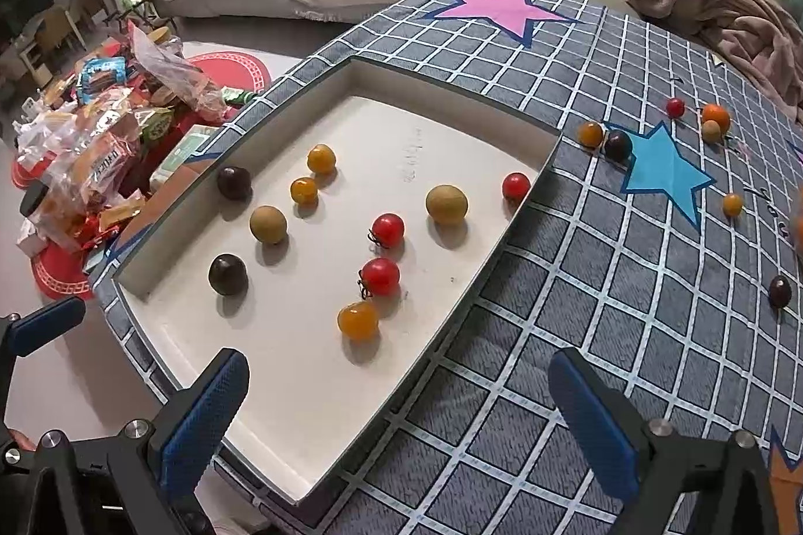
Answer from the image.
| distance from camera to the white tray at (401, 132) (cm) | 28.9 |
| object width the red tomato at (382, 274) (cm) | 2.3 |
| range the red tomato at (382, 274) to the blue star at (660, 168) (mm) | 269 |
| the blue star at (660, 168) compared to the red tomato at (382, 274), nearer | red tomato |
